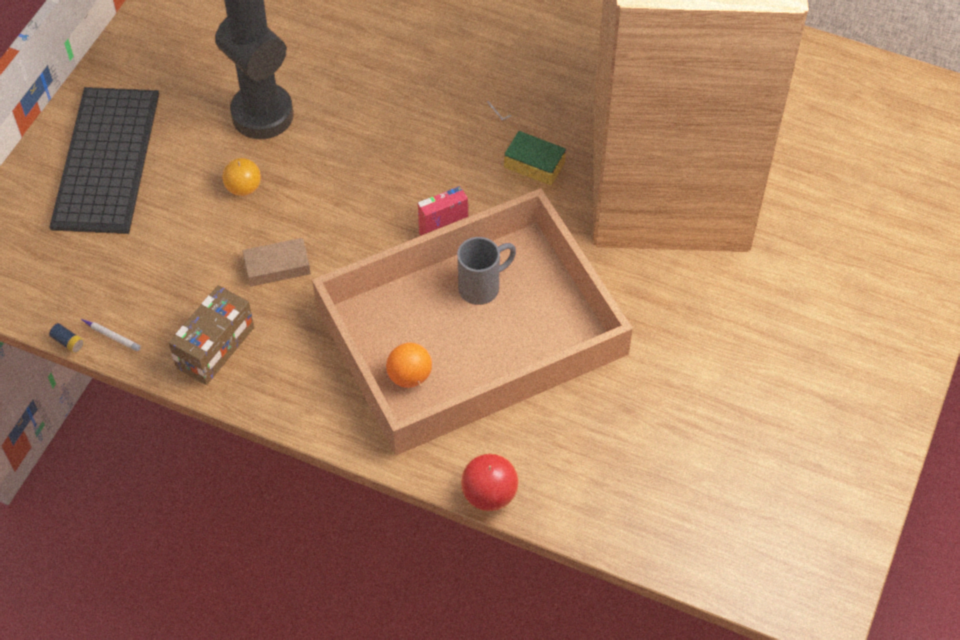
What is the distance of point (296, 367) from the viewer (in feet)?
8.322

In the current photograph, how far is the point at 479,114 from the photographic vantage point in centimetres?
281.5

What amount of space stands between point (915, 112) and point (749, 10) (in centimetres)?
73.5

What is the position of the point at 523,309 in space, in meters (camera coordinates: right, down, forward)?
(0.069, -0.017, 2.592)

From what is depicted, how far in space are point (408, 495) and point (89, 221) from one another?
2.372ft

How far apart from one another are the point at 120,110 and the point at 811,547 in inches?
53.55

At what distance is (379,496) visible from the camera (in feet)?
10.570

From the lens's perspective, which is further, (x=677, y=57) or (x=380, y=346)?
(x=380, y=346)

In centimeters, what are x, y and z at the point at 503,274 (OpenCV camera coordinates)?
(3.8, -7.3, 262.9)

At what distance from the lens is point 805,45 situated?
2902mm

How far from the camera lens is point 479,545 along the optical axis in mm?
3164

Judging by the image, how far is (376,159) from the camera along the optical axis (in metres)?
2.761

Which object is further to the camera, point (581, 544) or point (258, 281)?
point (258, 281)

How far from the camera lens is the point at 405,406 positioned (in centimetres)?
249.5

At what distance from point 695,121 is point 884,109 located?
58.1 centimetres

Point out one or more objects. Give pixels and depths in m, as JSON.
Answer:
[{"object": "mug", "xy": [481, 269], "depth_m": 2.623}, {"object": "battery", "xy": [66, 338], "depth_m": 2.536}]

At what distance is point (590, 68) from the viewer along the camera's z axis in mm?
2872

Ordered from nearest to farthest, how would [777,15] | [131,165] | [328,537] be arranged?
[777,15] → [131,165] → [328,537]
